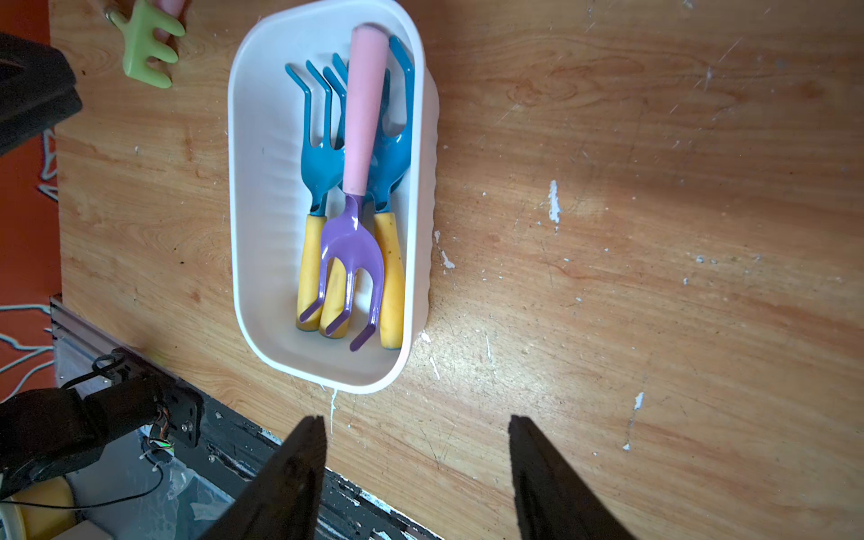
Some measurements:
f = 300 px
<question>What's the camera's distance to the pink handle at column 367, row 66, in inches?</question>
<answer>roughly 8.0 inches</answer>
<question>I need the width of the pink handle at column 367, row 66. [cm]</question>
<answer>roughly 2.3 centimetres</answer>
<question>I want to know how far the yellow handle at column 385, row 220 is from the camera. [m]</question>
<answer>roughly 0.235 metres</answer>
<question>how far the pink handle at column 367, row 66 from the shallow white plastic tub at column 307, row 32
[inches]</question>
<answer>roughly 2.3 inches</answer>
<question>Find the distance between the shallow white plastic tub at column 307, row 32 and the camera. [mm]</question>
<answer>roughly 219 millimetres</answer>
